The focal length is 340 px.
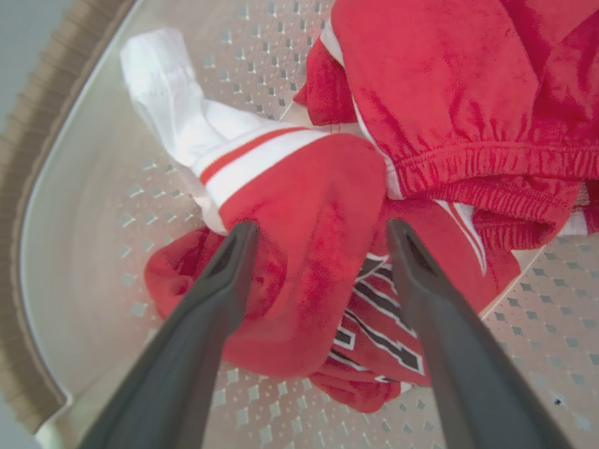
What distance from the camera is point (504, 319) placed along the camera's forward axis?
188 mm

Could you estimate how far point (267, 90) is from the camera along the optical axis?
0.21 meters

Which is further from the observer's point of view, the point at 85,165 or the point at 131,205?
the point at 131,205

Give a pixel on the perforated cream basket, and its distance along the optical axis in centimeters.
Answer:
(97, 175), 13.9 centimeters

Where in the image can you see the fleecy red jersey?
(305, 194)

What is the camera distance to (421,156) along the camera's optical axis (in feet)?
0.42

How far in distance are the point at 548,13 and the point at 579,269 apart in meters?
0.13

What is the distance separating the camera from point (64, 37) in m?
0.10

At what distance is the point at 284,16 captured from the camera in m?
0.17

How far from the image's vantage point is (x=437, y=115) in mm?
127

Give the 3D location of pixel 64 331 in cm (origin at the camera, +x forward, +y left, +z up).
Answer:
(12.1, 7.9, -3.6)

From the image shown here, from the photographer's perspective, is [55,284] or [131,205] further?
[131,205]

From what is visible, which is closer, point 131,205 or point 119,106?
point 119,106

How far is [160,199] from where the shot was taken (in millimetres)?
178

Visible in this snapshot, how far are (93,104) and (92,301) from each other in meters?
0.07

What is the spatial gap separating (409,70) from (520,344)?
0.15 m

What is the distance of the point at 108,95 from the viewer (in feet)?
0.41

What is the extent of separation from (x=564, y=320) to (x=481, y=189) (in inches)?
3.36

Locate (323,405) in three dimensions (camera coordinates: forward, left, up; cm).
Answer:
(17.5, -1.2, -9.2)
